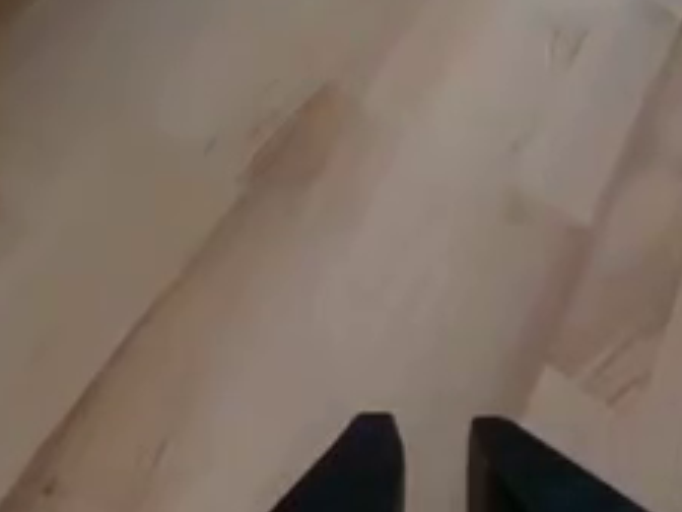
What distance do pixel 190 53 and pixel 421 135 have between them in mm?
109

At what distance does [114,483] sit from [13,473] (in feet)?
0.10

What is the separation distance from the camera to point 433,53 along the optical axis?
1.580ft

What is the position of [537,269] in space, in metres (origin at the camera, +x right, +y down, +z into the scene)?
(0.087, 0.006, 0.439)

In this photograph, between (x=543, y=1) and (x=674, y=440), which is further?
(x=543, y=1)

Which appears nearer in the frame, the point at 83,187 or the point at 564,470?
the point at 564,470

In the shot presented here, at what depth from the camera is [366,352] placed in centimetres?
38.0

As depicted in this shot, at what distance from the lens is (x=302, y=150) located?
0.42m

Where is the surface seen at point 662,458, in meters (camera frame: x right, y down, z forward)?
(0.137, 0.086, 0.414)

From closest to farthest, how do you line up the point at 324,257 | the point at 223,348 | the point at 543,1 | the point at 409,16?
the point at 223,348 < the point at 324,257 < the point at 409,16 < the point at 543,1

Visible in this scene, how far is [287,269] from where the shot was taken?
0.38 meters

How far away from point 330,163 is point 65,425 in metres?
0.16

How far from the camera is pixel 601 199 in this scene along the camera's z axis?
0.48 m

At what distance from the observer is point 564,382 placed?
41.3 cm

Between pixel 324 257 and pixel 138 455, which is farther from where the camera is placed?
pixel 324 257

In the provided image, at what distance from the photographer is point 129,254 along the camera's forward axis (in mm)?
358

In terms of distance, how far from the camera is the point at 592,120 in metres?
0.51

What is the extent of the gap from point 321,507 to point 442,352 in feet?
1.05

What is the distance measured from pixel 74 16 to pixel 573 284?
0.24 meters

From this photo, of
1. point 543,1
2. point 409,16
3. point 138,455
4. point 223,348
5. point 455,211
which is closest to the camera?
point 138,455

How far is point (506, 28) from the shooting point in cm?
51.6

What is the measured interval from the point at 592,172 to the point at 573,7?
0.380 feet

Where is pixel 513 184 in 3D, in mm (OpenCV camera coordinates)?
(80, -33, 460)
